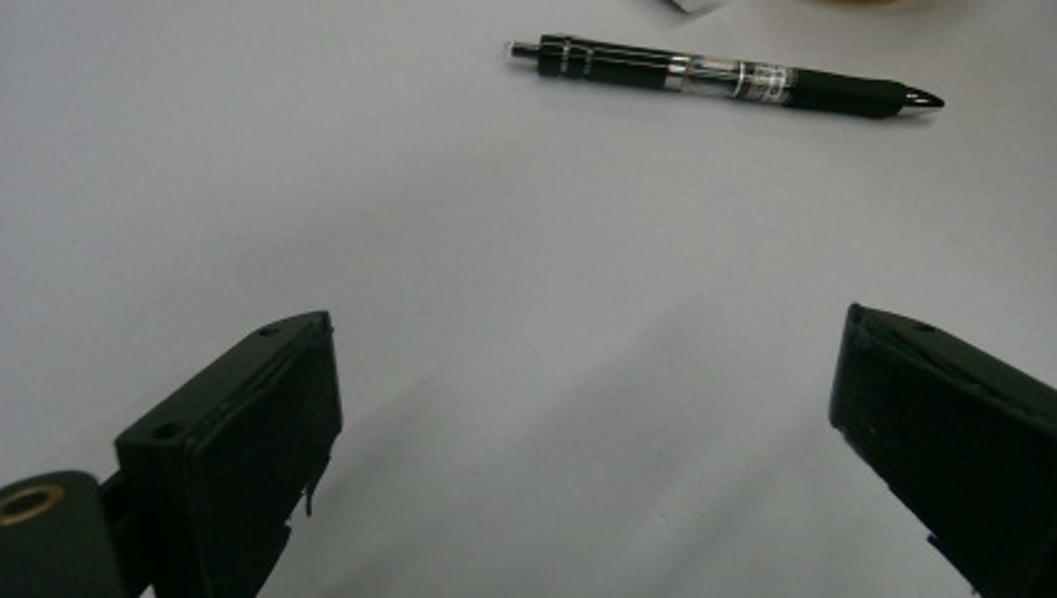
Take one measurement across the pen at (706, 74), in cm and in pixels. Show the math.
Real size ~ 15.1 cm
Edge pixels: (509, 49), (944, 105)
Apparent size = sqrt((944 - 509)**2 + (105 - 49)**2) = 439 px
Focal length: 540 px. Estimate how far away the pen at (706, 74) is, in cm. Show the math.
Depth = focal length * real size / apparent size = 540 * 15.1 / 439 = 18.6 cm
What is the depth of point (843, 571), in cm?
11.1
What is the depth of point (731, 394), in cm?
12.9
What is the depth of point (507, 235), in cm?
14.8
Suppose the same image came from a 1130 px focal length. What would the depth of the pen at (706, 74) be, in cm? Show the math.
Depth = focal length * real size / apparent size = 1130 * 15.1 / 439 = 38.9 cm
